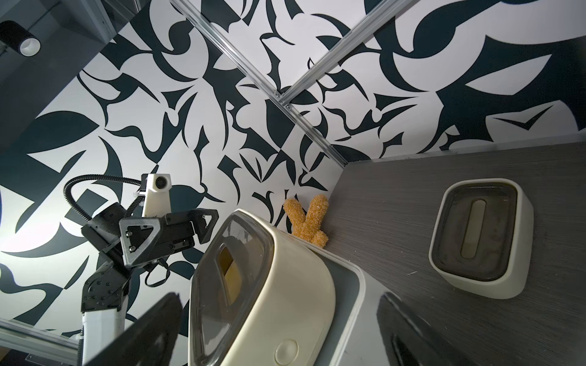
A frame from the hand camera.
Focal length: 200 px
[request] What's the as-the-crow-flies distance from the dark lid at (471, 250) to the brown plush bunny at (306, 225)?
A. 14.2 cm
B. 48.8 cm
C. 90.4 cm
D. 26.3 cm
[reply] B.
[request] What does the dark lid at (471, 250) measure lengthwise?
A. 9.0 cm
B. 18.2 cm
[reply] B.
